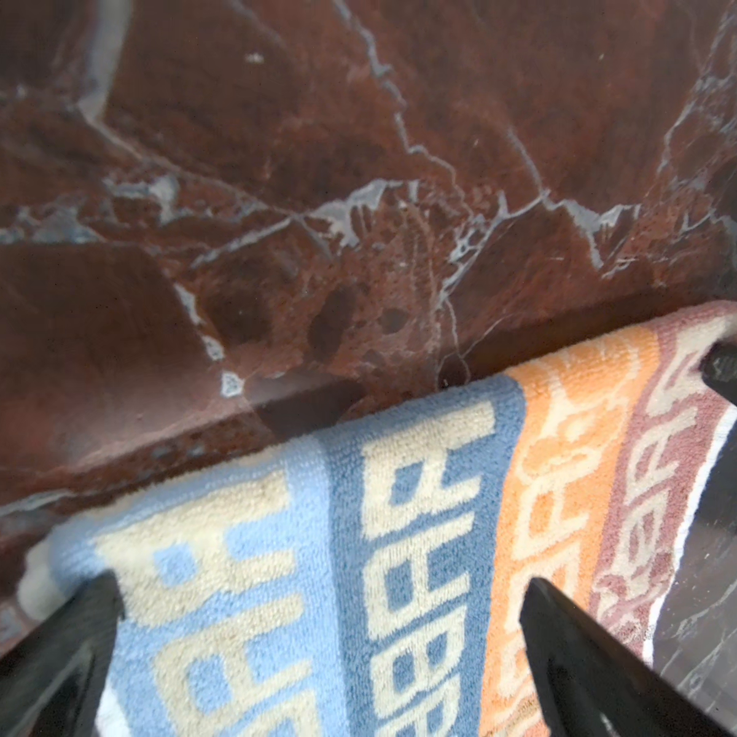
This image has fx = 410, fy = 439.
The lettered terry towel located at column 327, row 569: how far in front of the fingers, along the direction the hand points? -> 0.019 metres
